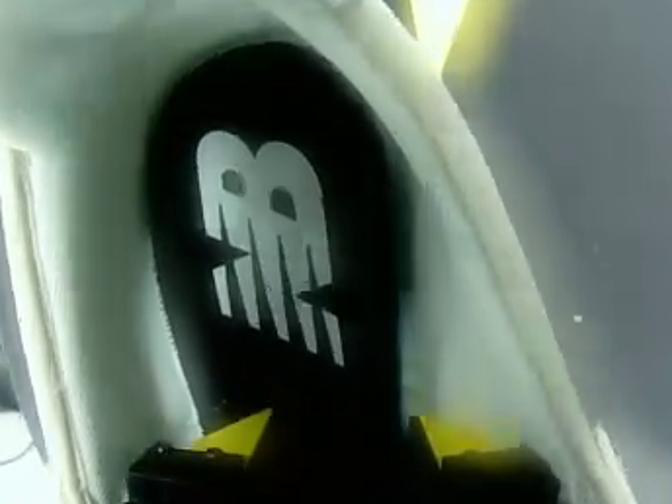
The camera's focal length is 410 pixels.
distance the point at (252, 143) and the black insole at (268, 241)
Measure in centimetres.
2.2 centimetres
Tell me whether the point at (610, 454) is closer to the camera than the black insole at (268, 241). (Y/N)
N
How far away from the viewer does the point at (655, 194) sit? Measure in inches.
4.5 inches
